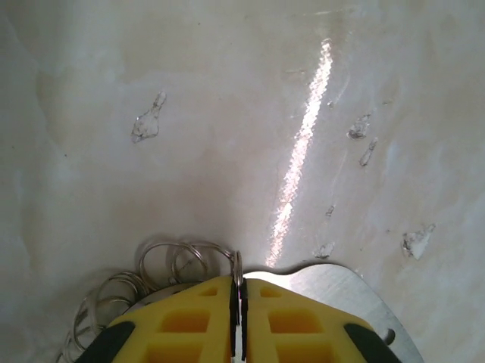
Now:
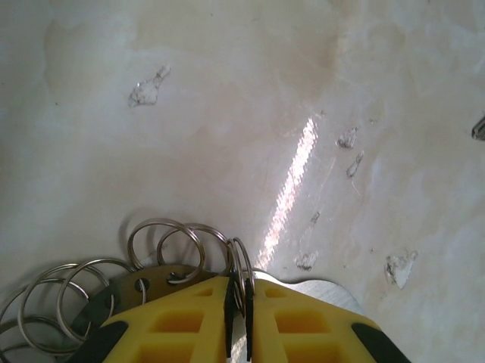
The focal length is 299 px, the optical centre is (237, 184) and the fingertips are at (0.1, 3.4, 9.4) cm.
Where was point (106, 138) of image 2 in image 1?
[118, 177]
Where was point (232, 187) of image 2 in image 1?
[245, 199]
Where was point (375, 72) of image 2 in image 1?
[388, 46]
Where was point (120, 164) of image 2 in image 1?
[135, 199]
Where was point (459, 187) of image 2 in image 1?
[483, 153]
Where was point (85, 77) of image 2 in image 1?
[85, 123]
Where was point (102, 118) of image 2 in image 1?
[110, 159]
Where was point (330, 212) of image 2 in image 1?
[344, 203]
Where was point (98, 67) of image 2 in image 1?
[95, 110]
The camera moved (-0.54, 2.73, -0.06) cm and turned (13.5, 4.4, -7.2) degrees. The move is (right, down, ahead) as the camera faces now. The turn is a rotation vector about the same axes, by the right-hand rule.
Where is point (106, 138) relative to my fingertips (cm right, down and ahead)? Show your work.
Match in image 1: (118, 177)
Lens distortion: small
With the camera's turn undone = (118, 177) rotated by (-13.5, -4.4, 7.2) degrees = (86, 232)
Disparity in y = 232 - 138 = 94 px
Pixels from centre = 232 - 184 = 48 px
Depth = (focal length * move down - pixels from centre * move ahead) / disparity = (299 * 2.73 - 48 * (-0.06)) / 94 = (816.27 - (-2.88)) / 94 = 819.15 / 94 = 8.7 cm
Right of the camera = (x - centre x) * depth / focal length = (106 - 237) * 8.7 / 299 = -3.8 cm
Down from the camera = (y - centre y) * depth / focal length = (138 - 184) * 8.7 / 299 = -1.3 cm
From the fingertips = (right, down, depth) - fingertips = (-3.8, -1.3, 8.7) - (0.1, 3.4, 9.4) = (-3.9, -4.7, -0.7) cm
Would closing now pinch that exact spot? no
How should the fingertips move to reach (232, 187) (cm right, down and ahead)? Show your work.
Match in image 1: (245, 199)
Lens distortion: small
With the camera's turn undone = (245, 199) rotated by (-13.5, -4.4, 7.2) degrees = (215, 271)
Disparity in y = 271 - 187 = 84 px
Pixels from centre = 271 - 184 = 87 px
Depth = (focal length * move down - pixels from centre * move ahead) / disparity = (299 * 2.73 - 87 * (-0.06)) / 84 = (816.27 - (-5.22)) / 84 = 821.49 / 84 = 9.8 cm
Right of the camera = (x - centre x) * depth / focal length = (232 - 237) * 9.8 / 299 = -0.2 cm
Down from the camera = (y - centre y) * depth / focal length = (187 - 184) * 9.8 / 299 = 0.1 cm
From the fingertips = (right, down, depth) - fingertips = (-0.2, 0.1, 9.8) - (0.1, 3.4, 9.4) = (-0.3, -3.3, 0.4) cm
Would closing now pinch that exact spot? no
